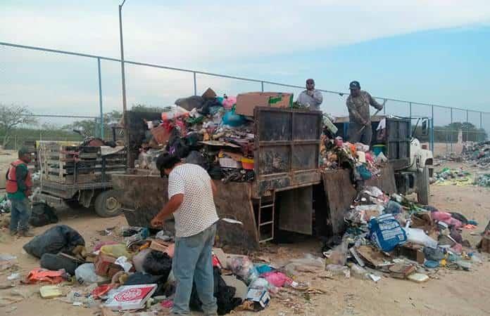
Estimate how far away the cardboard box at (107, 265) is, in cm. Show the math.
Edge pixels: (94, 267), (121, 267)
Real size ≈ 31.7 cm
Size in pixels = 121 − 94 = 27 px
Focal length ≈ 420 px
Depth = focal length × real size ÷ size in pixels = 420 × 31.7 ÷ 27 = 493.1 cm
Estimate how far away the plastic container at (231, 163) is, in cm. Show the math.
Edge pixels: (218, 161), (241, 163)
Real size ≈ 27.9 cm
Size in pixels = √((241 − 218)² + (163 − 161)²) = 23 px
Depth = focal length × real size ÷ size in pixels = 420 × 27.9 ÷ 23 = 509.5 cm
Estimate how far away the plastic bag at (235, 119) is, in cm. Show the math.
Edge pixels: (222, 119), (245, 119)
Real size ≈ 31.7 cm
Size in pixels = 245 − 222 = 23 px
Depth = focal length × real size ÷ size in pixels = 420 × 31.7 ÷ 23 = 578.9 cm
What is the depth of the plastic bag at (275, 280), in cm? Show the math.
Edge pixels: (262, 274), (292, 283)
Real size ≈ 34.9 cm
Size in pixels = √((292 − 262)² + (283 − 274)²) = 31 px
Depth = focal length × real size ÷ size in pixels = 420 × 34.9 ÷ 31 = 472.8 cm
